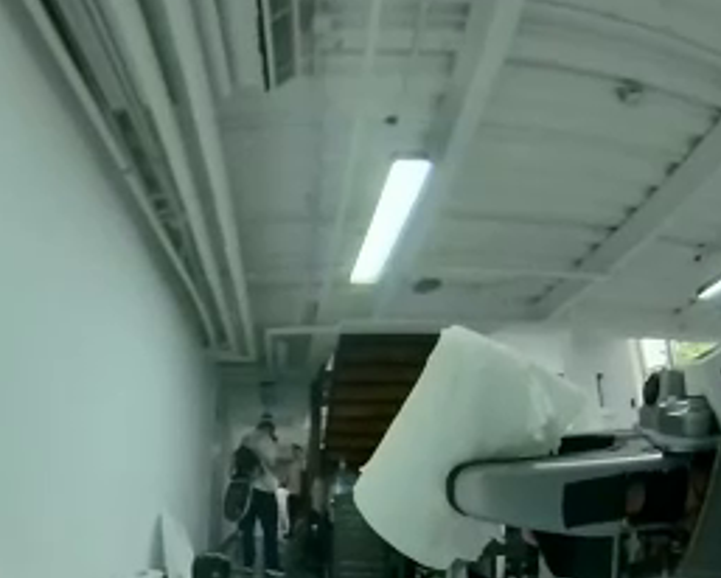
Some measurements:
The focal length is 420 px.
> Need depth of the spot at (481,197) from the camera. (Unit: centimetres) No need to be exact. Tell me briefly.
Looks like 302 cm.
> I wonder if the spot at (410,175) is further away from the camera than the spot at (310,422). (Y/N)
N
> So how far away from us is the spot at (338,175) in this picture, in centimetres? No need to be exact. Tell me briefly.
266 cm, roughly.
> Does the camera see the spot at (200,416) from a shorter distance than the spot at (248,368)? (Y/N)
Y
> Estimate the distance between the camera and the spot at (40,500). (Unit: centimetres) No need to be exact. Tell me briefly.
Close to 96 cm.
> Please determine how far apart the spot at (248,368) and the spot at (200,416) are. (Unit: centimetres) No need to be exact. Tell me briefly.
Close to 111 cm.
